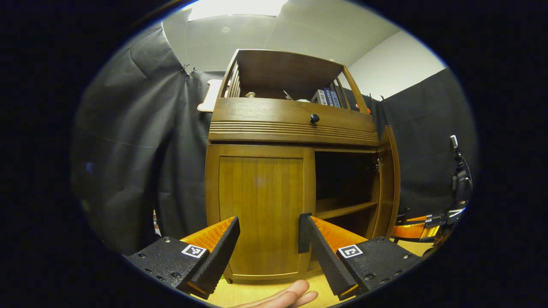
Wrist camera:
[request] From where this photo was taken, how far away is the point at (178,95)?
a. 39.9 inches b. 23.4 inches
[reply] b.
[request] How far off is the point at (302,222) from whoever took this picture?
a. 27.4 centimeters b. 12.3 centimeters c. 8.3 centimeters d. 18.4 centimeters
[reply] a.
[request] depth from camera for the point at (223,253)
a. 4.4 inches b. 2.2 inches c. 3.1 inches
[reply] c.
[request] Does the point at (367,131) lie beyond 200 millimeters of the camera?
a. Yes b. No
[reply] a.
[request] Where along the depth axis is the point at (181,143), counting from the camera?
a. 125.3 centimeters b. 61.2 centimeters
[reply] b.
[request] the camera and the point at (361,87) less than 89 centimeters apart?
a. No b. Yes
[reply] a.
